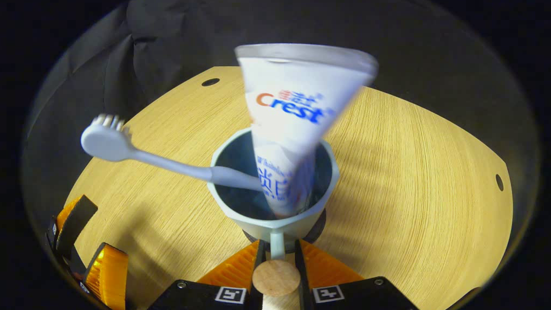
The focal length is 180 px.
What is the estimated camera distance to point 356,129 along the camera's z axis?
0.24m

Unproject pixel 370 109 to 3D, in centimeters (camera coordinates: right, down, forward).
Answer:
(16.9, -9.6, 27.0)

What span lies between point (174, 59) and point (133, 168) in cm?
39.7

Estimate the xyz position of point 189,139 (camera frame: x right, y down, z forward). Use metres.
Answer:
(-0.143, -0.033, 0.264)

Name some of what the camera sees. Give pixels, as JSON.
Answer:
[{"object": "cup", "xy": [272, 220]}]

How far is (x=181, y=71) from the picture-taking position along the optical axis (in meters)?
0.43

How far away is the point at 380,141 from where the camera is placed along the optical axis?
8.81 inches

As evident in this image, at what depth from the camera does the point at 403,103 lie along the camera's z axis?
281mm

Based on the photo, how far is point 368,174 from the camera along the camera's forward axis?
0.19 m

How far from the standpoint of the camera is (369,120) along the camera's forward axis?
253 mm

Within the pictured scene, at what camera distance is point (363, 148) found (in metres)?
0.22

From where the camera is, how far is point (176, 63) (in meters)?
0.40
